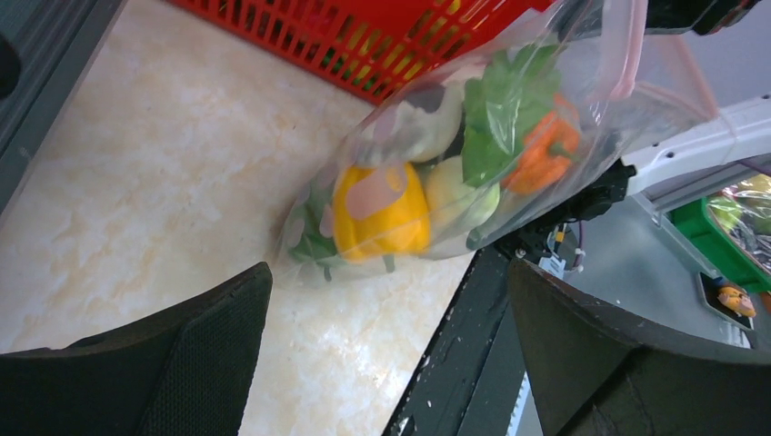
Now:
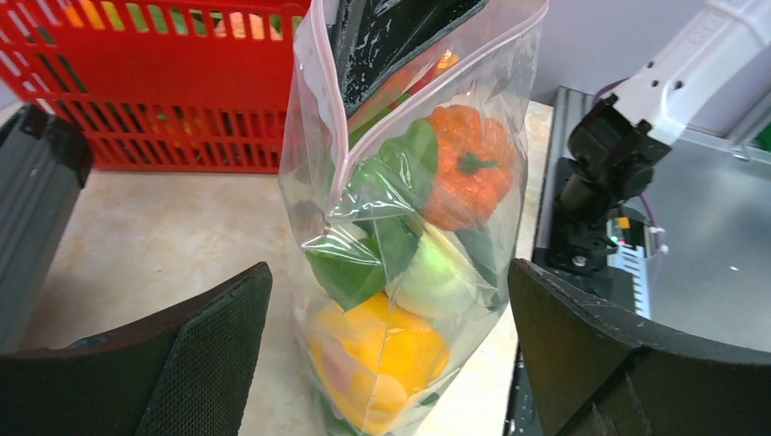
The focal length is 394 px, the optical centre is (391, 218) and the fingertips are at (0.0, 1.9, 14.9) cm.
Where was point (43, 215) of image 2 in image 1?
[97, 11]
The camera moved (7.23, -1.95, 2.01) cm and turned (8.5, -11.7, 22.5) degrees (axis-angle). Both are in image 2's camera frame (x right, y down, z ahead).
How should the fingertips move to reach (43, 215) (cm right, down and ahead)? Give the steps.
Match in image 1: (97, 11)
Lens distortion: small
Corrected for the turn = (97, 11) rotated by (-8.5, 11.7, -22.5) degrees = (179, 191)
Parallax in x = 179 - 43 = 136 px
Pixels from centre = 179 - 391 = -212 px
Depth = (focal length * move right - pixels from centre * move ahead) / parallax = (394 * 7.23 - (-212) * 2.01) / 136 = (2848.62 - (-426.12)) / 136 = 3274.74 / 136 = 24.1 cm
Right of the camera ~ -21.6 cm
Down from the camera ~ -0.2 cm
Offset = (right, down, depth) - fingertips = (-21.6, -0.2, 24.1) - (0.0, 1.9, 14.9) = (-21.6, -2.1, 9.2) cm
Between the fingers? no
